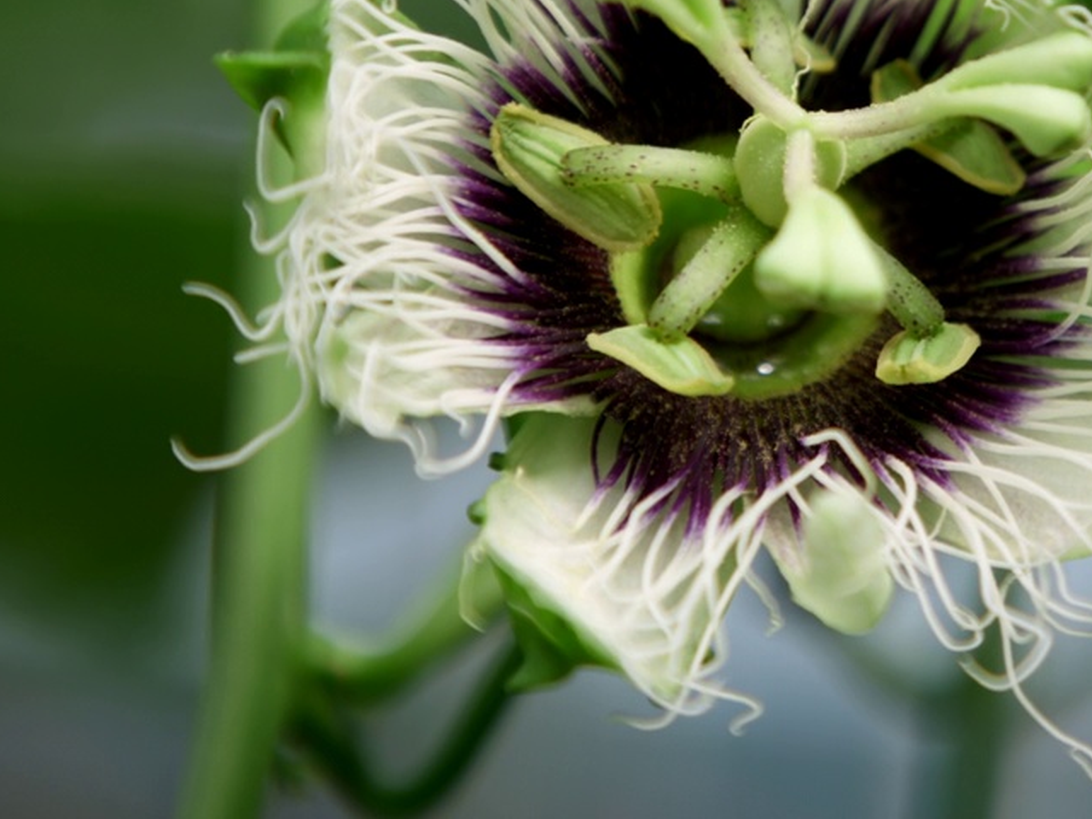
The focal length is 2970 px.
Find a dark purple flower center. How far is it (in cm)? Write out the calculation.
Location: (889, 202)
Edges: (461, 205), (1063, 331)
Apparent span = sqrt((1063 - 461)**2 + (331 - 205)**2) = 615 px
Actual span ~ 3.8 cm
Distance from the camera = focal length * actual span / apparent span = 2970 * 3.8 / 615 = 18.4 cm
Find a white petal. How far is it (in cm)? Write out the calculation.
Location: (608, 562)
Edges: (507, 446), (707, 669)
Apparent span = sqrt((707 - 507)**2 + (669 - 446)**2) = 300 px
Actual span ~ 1.7 cm
Distance from the camera = focal length * actual span / apparent span = 2970 * 1.7 / 300 = 16.8 cm
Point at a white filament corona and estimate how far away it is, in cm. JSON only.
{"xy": [628, 546], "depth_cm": 16.5}
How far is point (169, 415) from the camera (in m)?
0.282
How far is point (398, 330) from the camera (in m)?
0.171
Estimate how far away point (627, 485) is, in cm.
17.0
